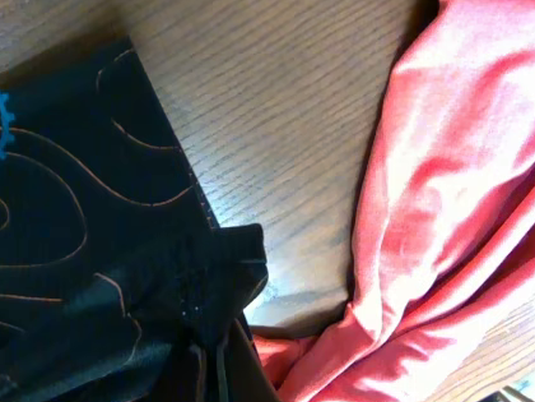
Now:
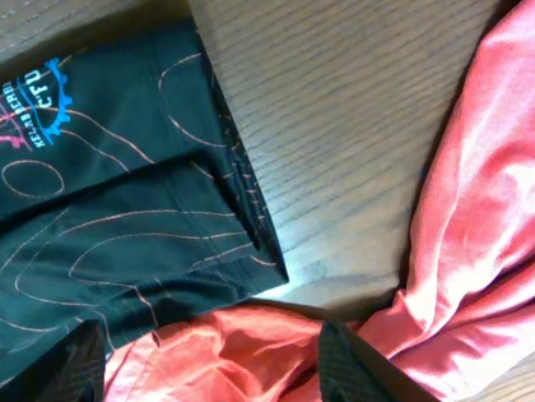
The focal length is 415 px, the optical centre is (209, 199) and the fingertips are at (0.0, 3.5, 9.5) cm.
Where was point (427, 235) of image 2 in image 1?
[366, 249]
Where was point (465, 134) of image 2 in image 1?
[388, 153]
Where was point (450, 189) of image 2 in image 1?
[381, 204]
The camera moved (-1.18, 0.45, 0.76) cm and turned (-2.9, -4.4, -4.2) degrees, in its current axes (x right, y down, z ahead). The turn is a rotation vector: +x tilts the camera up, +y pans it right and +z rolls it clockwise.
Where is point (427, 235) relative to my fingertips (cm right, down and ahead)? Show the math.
Same point in image 1: (366, 249)
Lens distortion: small
Without the rotation = (366, 249) rotated by (2.9, 4.4, 4.2) degrees = (399, 242)
Parallax in x = 399 − 427 = -28 px
Pixels from centre = 399 − 209 = 190 px
Depth = (focal length × move right − pixels from centre × move ahead) / parallax = (415 × (-1.18) − 190 × 0.76) / (-28) = (-489.7 − 144.4) / (-28) = -634.1 / (-28) = 22.6 cm
Right of the camera = (x − centre x) × depth / focal length = (427 − 209) × 22.6 / 415 = 11.9 cm
Down from the camera = (y − centre y) × depth / focal length = (235 − 199) × 22.6 / 415 = 2.0 cm
From the fingertips = (right, down, depth) − fingertips = (11.9, 2.0, 22.6) − (0.0, 3.5, 9.5) = (11.9, -1.5, 13.1) cm
Between the fingers? no
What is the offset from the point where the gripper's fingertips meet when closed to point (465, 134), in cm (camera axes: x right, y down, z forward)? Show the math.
Same point in image 1: (388, 153)
Lens distortion: small
Without the rotation = (388, 153) rotated by (2.9, 4.4, 4.2) degrees = (432, 145)
Parallax in x = 432 − 465 = -33 px
Pixels from centre = 432 − 209 = 223 px
Depth = (focal length × move right − pixels from centre × move ahead) / parallax = (415 × (-1.18) − 223 × 0.76) / (-33) = (-489.7 − 169.48) / (-33) = -659.18 / (-33) = 20.0 cm
Right of the camera ≈ 12.5 cm
Down from the camera ≈ -3.2 cm
From the fingertips = (right, down, depth) − fingertips = (12.5, -3.2, 20.0) − (0.0, 3.5, 9.5) = (12.5, -6.7, 10.5) cm
Between the fingers? no
